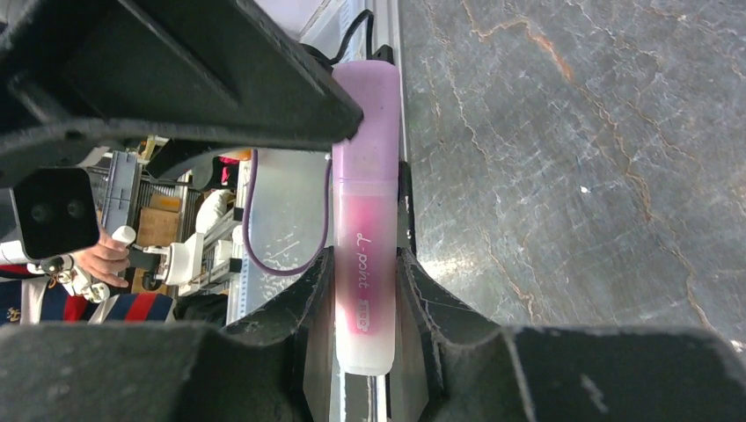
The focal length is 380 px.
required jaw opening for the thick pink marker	2.2 cm.
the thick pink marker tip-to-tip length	11.6 cm.
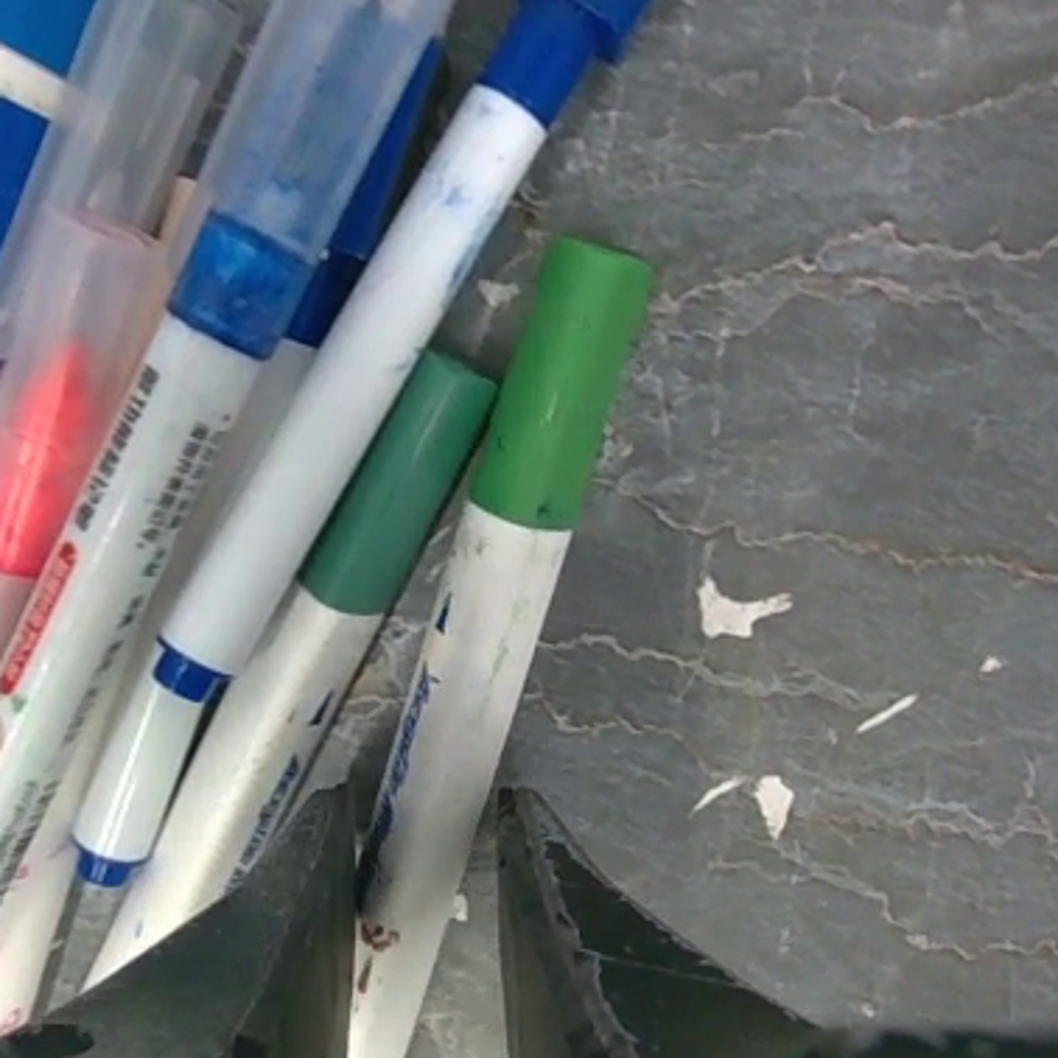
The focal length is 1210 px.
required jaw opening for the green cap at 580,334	1.2 cm.
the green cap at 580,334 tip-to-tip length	3.0 cm.
